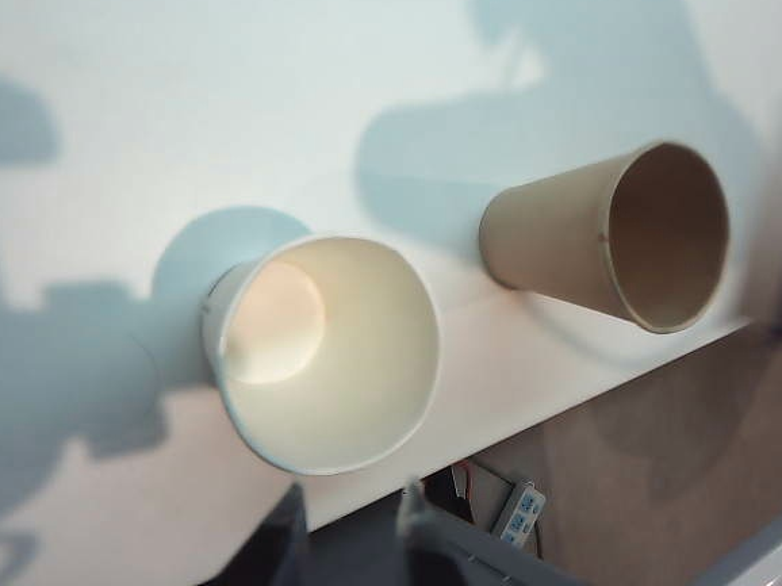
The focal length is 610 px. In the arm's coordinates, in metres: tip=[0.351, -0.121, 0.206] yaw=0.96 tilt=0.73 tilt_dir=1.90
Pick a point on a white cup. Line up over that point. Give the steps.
White cup: pixel (319, 329)
Where the gripper would land: (230, 407)
Gap right in the picture ~ 0.055 m
Gap up in the picture ~ 0.018 m
Picture right, in the arm's axes = (cos(yaw), sin(yaw)) = (cos(0.96), sin(0.96)) = (0.574, 0.819)
Picture up, in the arm's axes = (-sin(yaw), cos(yaw)) = (-0.819, 0.574)
Move = gap right * picture right + gap up * picture up = 0.055 * (0.574, 0.819) + 0.018 * (-0.819, 0.574) = (0.017, 0.055) m
Goal = tip + move = (0.351, -0.121) + (0.017, 0.055) = (0.368, -0.066) m
Length of the move = sqrt(0.017**2 + 0.055**2) = 0.058 m
Lined up before moving (within 0.02 m)? 0.058 >= 0.02, so no
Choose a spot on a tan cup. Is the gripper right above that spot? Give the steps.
Tan cup: pixel (621, 237)
Where the gripper would land: (230, 407)
Gap right in the picture ~ 0.192 m
Gap up in the picture ~ 0.065 m
Picture right, in the arm's axes = (cos(yaw), sin(yaw)) = (cos(0.96), sin(0.96)) = (0.574, 0.819)
Picture up, in the arm's axes = (-sin(yaw), cos(yaw)) = (-0.819, 0.574)
Move = gap right * picture right + gap up * picture up = 0.192 * (0.574, 0.819) + 0.065 * (-0.819, 0.574) = (0.057, 0.195) m
Goal = tip + move = (0.351, -0.121) + (0.057, 0.195) = (0.408, 0.074) m
Length of the move = sqrt(0.057**2 + 0.195**2) = 0.203 m
Lined up (within 0.02 m)? 0.203 >= 0.02, so no
